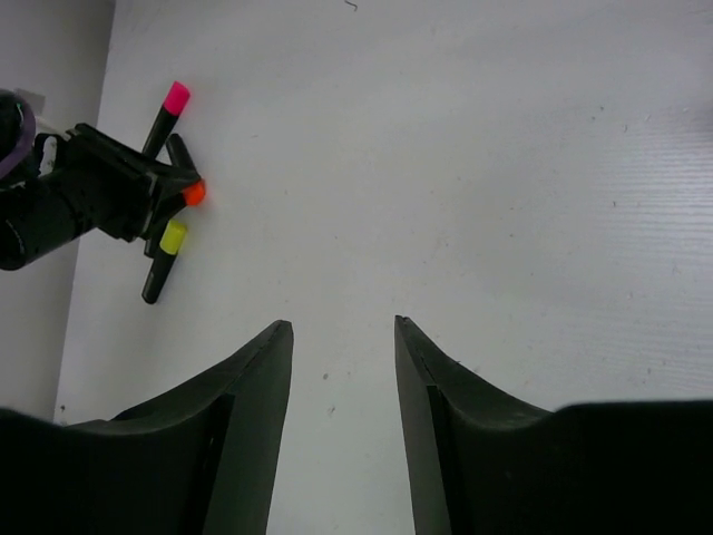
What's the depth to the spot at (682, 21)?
Around 23.9 cm.
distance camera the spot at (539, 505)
Around 3.8 cm.
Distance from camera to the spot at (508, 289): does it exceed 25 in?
No.
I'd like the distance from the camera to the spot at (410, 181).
Around 33.3 cm.
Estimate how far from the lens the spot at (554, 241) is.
Around 26.7 cm.
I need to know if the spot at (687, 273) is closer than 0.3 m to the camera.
Yes.
